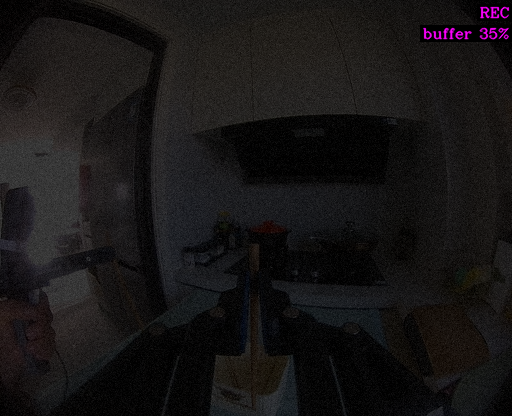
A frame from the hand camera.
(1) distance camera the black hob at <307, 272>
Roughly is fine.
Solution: 88 cm
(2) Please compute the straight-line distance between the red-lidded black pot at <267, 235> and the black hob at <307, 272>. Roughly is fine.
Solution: 26 cm
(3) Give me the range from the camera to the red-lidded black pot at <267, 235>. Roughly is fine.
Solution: 97 cm
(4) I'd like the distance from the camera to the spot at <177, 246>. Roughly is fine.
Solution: 96 cm
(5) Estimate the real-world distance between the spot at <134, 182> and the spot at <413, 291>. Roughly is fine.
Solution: 138 cm
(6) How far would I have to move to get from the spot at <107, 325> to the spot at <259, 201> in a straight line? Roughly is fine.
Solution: 190 cm
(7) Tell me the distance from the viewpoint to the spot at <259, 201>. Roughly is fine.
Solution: 132 cm
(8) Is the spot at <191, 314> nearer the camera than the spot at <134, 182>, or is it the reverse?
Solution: the spot at <191, 314>
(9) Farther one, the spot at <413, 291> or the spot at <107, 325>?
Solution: the spot at <107, 325>
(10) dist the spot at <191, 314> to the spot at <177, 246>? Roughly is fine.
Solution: 41 cm
